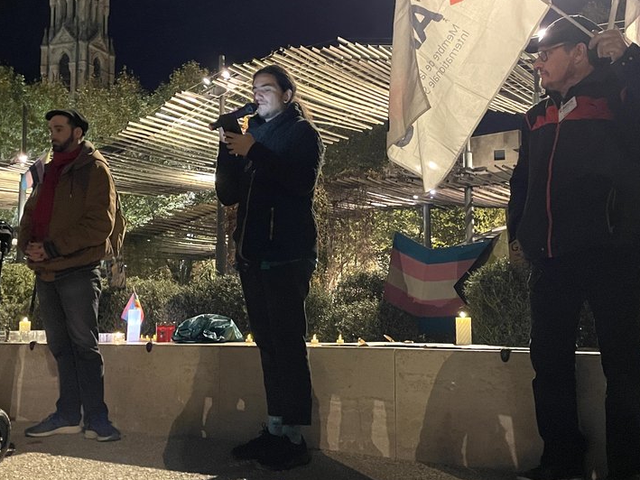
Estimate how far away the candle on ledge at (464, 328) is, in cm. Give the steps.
Endpoints: (463, 311), (463, 345)
Actual size ≈ 17.8 cm
Size in the image = 345 − 311 = 34 px
Focal length ≈ 710 px
Distance = focal length × actual size ÷ size in the image = 710 × 17.8 ÷ 34 = 371.7 cm
